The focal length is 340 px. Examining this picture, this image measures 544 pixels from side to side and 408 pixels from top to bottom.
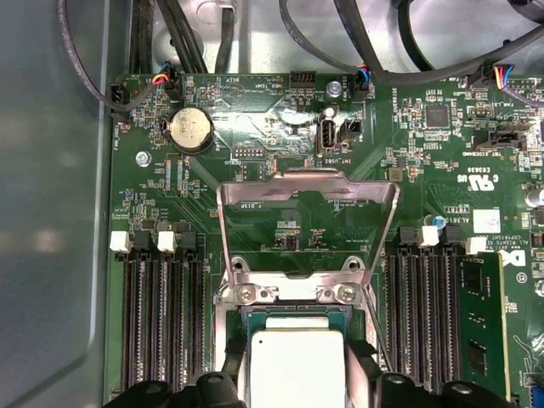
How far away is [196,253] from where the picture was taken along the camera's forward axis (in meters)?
0.152

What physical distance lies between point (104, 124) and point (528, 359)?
0.232 meters

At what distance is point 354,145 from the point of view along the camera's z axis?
167mm

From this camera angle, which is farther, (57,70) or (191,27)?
(191,27)

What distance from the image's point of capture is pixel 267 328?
6.03 inches

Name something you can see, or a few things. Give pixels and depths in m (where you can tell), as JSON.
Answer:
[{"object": "cpu cover", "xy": [306, 180]}, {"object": "coin battery", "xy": [189, 129], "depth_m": 0.161}]

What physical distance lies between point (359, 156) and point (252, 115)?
0.187 ft

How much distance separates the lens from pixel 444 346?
15.5 cm

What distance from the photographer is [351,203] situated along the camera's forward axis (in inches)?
6.49

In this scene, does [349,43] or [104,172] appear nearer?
[104,172]

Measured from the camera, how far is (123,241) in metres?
0.145

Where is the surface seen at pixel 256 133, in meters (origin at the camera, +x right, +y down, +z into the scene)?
(-0.007, -0.038, 0.167)

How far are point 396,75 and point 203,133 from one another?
96 mm

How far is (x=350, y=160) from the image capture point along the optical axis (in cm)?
16.6

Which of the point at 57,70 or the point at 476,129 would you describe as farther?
the point at 476,129

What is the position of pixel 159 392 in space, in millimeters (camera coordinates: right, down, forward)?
(-32, 53, 97)

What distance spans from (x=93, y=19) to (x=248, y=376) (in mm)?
176

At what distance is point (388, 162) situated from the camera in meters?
0.167
